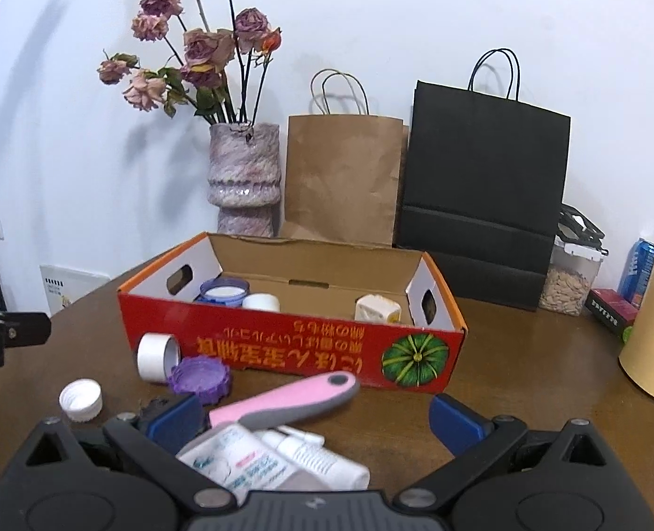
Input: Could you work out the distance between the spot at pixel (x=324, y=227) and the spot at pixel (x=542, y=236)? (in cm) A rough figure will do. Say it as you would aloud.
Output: thirty-seven centimetres
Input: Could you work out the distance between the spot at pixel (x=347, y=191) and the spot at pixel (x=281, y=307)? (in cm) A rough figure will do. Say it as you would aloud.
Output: twenty-four centimetres
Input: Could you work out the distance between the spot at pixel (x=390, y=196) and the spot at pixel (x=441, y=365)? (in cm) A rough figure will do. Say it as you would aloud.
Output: thirty-four centimetres
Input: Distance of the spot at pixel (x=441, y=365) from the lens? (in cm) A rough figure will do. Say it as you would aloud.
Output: twenty-nine centimetres
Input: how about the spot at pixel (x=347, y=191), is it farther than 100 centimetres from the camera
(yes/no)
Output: no
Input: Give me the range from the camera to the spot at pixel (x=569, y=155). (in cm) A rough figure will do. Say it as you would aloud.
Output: fifty-one centimetres
